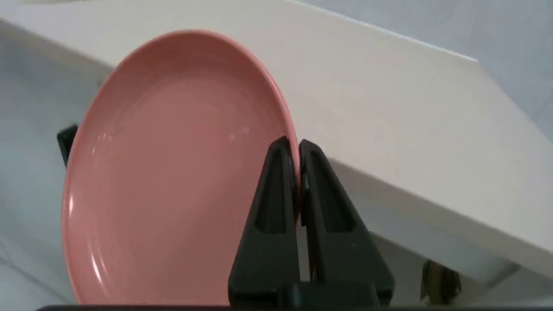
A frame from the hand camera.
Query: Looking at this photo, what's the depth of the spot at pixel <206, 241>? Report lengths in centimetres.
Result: 15.3 cm
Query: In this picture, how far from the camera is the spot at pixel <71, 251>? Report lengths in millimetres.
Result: 170 mm
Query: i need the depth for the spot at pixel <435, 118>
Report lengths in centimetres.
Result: 26.5 cm
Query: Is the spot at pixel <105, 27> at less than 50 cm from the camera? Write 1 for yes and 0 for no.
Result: 1
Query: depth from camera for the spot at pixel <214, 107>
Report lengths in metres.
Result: 0.159 m
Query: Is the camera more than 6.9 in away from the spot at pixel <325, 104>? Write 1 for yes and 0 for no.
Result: 1
